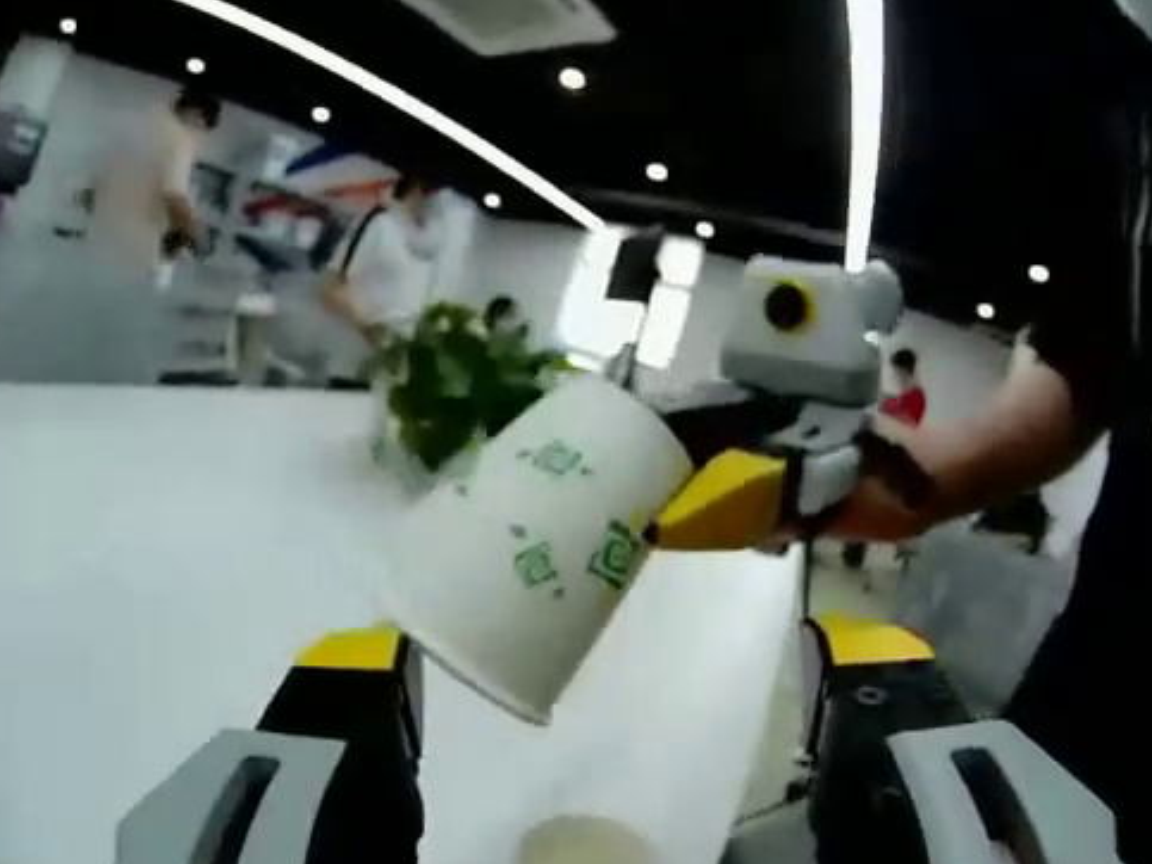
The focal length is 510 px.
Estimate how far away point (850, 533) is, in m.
0.249
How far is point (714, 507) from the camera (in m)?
0.132
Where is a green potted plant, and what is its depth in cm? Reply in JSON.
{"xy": [461, 375], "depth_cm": 70.7}
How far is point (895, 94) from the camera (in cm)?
218.3
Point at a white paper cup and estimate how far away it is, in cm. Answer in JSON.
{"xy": [513, 564], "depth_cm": 11.2}
